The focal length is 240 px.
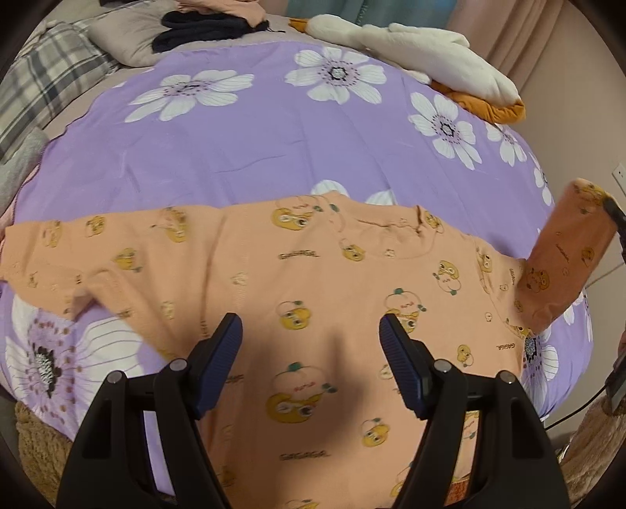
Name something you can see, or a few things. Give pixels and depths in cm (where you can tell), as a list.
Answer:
- wall (580, 91)
- purple flowered bedspread (254, 148): 27.2 cm
- small peach shirt (320, 283): 19.5 cm
- brown fuzzy blanket (35, 442)
- plaid pillow (47, 82)

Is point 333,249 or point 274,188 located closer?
point 333,249

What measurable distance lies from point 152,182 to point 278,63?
43.1 centimetres

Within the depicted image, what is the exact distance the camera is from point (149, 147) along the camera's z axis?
234 millimetres

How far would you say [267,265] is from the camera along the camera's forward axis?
0.192 meters

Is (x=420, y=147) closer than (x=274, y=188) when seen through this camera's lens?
No

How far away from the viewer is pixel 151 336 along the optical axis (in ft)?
0.370

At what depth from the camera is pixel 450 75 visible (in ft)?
1.501

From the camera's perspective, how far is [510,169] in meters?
0.505

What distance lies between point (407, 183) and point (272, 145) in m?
0.189

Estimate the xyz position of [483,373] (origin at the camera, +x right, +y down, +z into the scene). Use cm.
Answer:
(17.6, 12.2, 18.1)

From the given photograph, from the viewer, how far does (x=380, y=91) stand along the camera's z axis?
0.441m

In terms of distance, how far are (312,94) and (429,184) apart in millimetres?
286

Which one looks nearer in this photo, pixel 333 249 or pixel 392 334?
pixel 392 334

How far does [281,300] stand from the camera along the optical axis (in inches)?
7.08

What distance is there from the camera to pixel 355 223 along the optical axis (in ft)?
0.778

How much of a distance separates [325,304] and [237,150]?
0.210 metres

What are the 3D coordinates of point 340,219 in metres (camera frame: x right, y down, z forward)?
(0.026, -0.035, 0.233)
